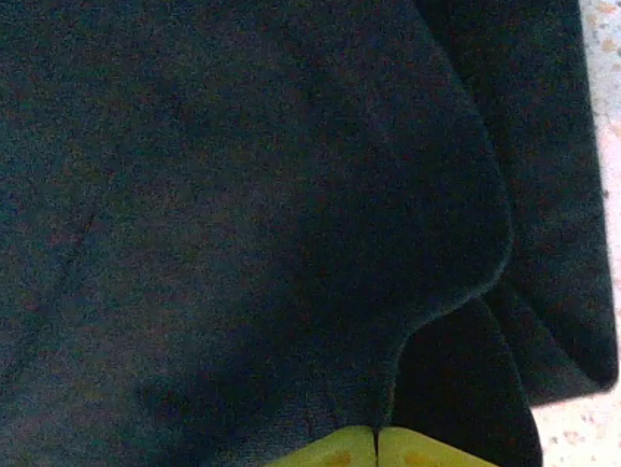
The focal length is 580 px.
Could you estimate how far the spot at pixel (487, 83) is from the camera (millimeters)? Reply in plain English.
The camera is 111 mm from the spot at pixel (487, 83).
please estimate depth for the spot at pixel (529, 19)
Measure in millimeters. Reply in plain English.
Roughly 103 mm.
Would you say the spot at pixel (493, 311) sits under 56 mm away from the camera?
No.
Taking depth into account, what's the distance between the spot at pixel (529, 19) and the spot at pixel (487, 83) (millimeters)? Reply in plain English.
It's about 14 mm.
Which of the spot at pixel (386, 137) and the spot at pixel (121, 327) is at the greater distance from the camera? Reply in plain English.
The spot at pixel (121, 327), by depth.
